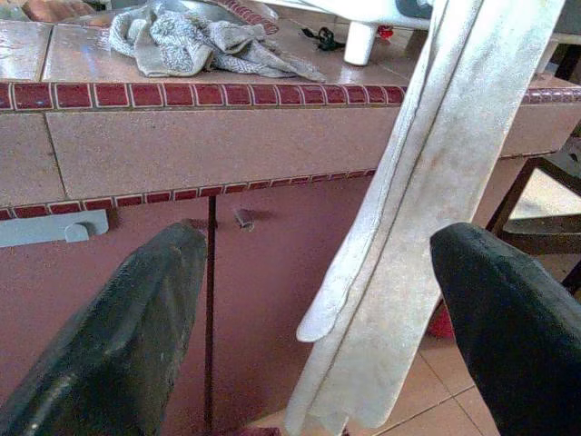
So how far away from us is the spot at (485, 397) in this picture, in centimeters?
8 centimeters

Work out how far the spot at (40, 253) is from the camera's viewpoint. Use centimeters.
32 centimeters

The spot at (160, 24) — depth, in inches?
11 inches

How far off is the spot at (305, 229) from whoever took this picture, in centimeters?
44 centimeters

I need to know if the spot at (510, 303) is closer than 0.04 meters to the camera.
no

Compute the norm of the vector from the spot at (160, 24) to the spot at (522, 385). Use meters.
0.30 meters

